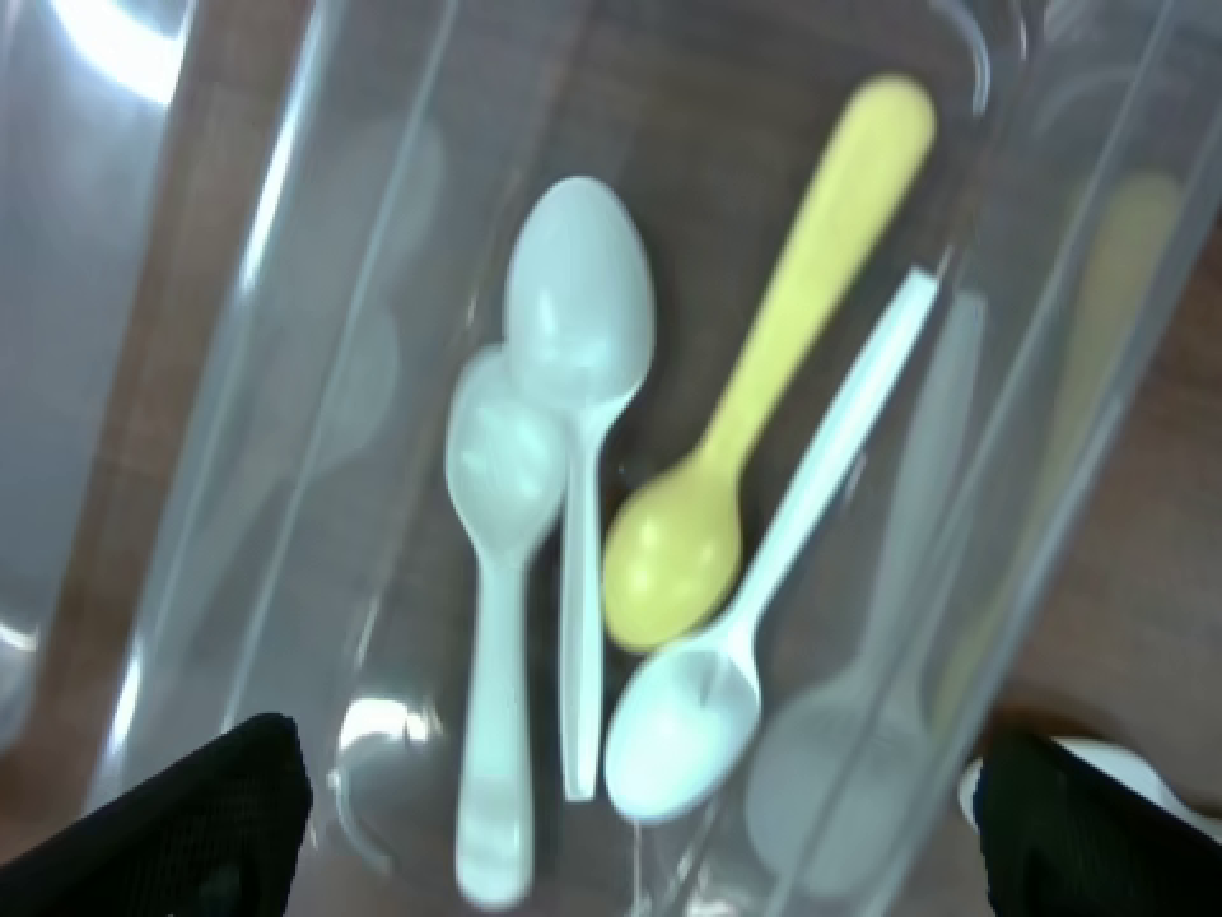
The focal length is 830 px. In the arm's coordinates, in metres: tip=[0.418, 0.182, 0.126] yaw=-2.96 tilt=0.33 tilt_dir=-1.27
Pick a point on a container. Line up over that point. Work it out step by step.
Container: at (462, 100)
Going straight down, the gripper lands at: (661, 538)
Offset right in the image ≈ -0.054 m
Offset up in the image ≈ 0.116 m
Image right, in the arm's axes = (cos(yaw), sin(yaw)) = (cos(-2.96), sin(-2.96)) = (-0.984, -0.181)
Image up, in the arm's axes = (-sin(yaw), cos(yaw)) = (0.181, -0.984)
Move = offset right × image right + offset up × image up = -0.054 × (-0.984, -0.181) + 0.116 × (0.181, -0.984) = (0.074, -0.104) m
Target = tip + move = (0.418, 0.182) + (0.074, -0.104) = (0.492, 0.078) m
Length of the move = √(0.074² + (-0.104)²) = 0.128 m
Lined up already (within 0.02 m)? 0.128 ≥ 0.02, so no
